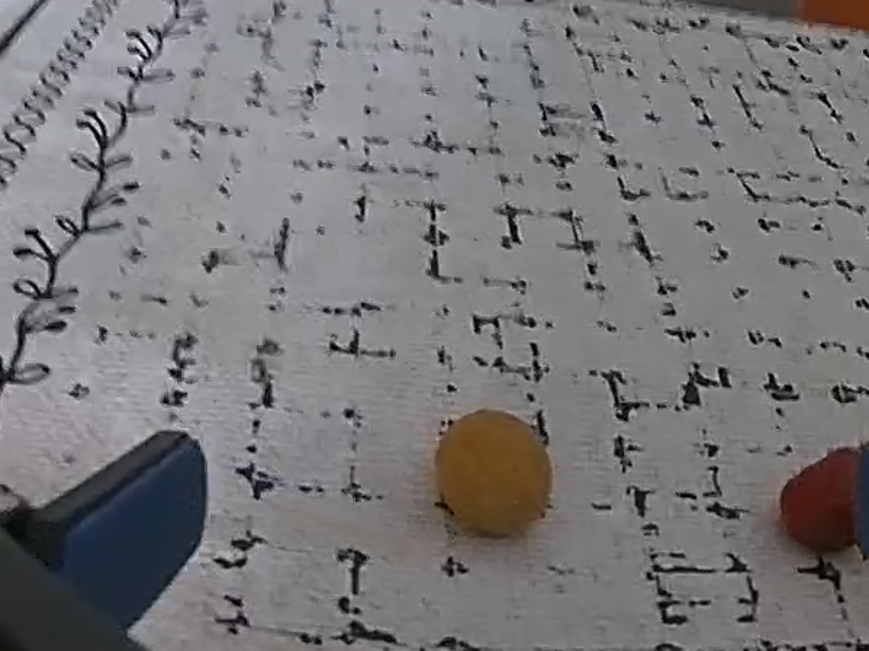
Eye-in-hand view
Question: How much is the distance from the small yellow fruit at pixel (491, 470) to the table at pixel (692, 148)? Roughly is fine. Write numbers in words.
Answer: Twenty-one centimetres

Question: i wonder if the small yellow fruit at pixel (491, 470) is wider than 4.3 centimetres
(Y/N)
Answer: N

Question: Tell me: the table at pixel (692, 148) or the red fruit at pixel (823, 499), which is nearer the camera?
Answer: The red fruit

